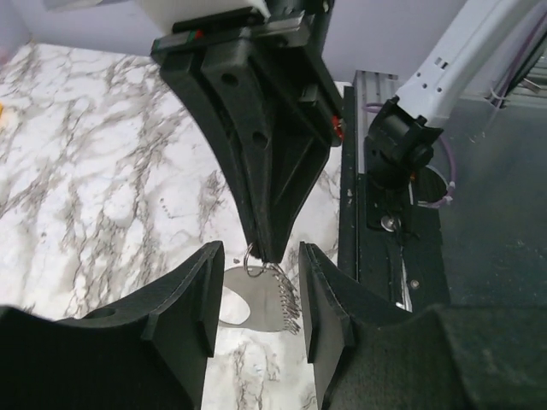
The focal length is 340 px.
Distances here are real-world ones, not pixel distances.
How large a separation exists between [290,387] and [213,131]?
0.322 metres

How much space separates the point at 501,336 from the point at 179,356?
0.076m

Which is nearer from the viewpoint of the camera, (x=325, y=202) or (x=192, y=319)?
(x=192, y=319)

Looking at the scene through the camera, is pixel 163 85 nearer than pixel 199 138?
No

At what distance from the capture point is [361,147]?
1.993 ft

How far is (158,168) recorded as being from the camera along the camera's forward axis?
551 mm

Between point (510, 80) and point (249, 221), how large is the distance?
0.721 m

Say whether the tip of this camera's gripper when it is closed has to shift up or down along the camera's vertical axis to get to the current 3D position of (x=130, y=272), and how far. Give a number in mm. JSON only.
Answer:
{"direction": "down", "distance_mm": 65}

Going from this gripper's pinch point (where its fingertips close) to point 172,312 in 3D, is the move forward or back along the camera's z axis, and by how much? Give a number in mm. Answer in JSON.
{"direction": "back", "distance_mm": 69}

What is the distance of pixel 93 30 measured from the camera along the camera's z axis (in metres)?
0.729

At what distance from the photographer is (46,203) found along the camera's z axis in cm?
50.0

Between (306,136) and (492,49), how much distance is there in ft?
1.066

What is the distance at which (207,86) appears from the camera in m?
0.156

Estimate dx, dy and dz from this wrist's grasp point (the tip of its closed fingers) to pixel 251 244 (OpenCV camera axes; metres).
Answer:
(-0.008, 0.003, 0.053)

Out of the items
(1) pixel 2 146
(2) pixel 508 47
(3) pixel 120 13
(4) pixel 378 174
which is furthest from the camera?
(3) pixel 120 13

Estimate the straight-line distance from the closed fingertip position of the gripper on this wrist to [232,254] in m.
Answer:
0.328

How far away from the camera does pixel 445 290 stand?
0.454 meters

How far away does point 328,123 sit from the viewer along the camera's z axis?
18.9cm

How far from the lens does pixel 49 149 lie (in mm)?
563

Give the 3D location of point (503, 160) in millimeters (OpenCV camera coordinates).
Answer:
(417, -90, 608)

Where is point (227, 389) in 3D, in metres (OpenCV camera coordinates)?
(-0.055, 0.203, 0.373)

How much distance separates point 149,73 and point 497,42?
616mm

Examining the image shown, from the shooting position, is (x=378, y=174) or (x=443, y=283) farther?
(x=378, y=174)

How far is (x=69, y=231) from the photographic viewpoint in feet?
1.560

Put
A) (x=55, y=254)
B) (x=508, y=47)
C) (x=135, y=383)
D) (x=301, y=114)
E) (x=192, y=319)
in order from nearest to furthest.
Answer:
(x=135, y=383) → (x=192, y=319) → (x=301, y=114) → (x=55, y=254) → (x=508, y=47)

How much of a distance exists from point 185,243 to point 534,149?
65.9 centimetres

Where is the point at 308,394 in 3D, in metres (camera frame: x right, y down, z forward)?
(0.036, 0.209, 0.376)
